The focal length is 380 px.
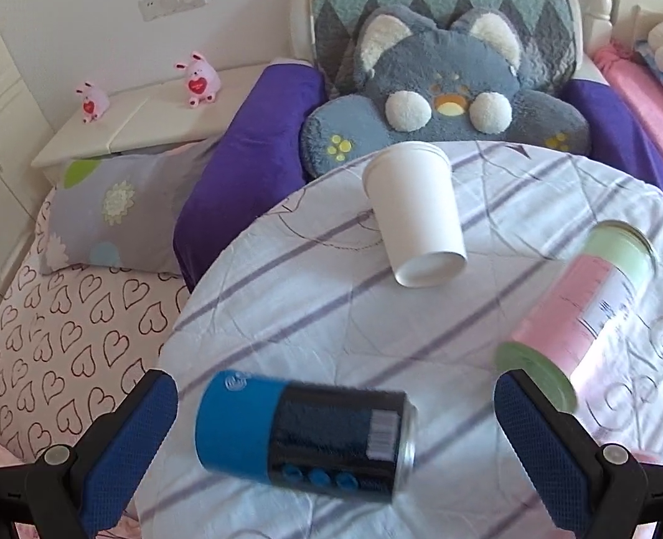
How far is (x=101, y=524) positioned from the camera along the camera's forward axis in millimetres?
58

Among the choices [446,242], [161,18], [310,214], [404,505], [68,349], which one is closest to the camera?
[404,505]

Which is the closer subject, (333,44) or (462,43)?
(462,43)

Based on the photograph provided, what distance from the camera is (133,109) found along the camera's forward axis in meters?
1.119

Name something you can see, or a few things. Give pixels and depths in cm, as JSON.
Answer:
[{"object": "grey plush cushion", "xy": [441, 101], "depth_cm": 71.8}, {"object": "white paper cup", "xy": [416, 214], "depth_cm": 25.2}]

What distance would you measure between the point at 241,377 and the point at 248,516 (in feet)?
0.303

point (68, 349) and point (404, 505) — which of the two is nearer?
point (404, 505)

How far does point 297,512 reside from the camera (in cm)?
19.6

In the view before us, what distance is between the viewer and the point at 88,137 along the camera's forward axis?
108.4 cm

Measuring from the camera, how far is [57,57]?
1.103 m

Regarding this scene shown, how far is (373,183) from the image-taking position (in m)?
0.286

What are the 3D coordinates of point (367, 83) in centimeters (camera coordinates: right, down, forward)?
(7.9, -40.5, 76.8)

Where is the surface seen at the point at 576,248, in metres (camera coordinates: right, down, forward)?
(0.206, -0.017, 0.276)

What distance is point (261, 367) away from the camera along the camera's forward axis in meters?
0.257

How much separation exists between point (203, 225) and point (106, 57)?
1.127 m

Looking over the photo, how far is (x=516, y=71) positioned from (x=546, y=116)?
13.2 centimetres

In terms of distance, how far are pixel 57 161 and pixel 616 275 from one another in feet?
4.916

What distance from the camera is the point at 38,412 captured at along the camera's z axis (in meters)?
0.702
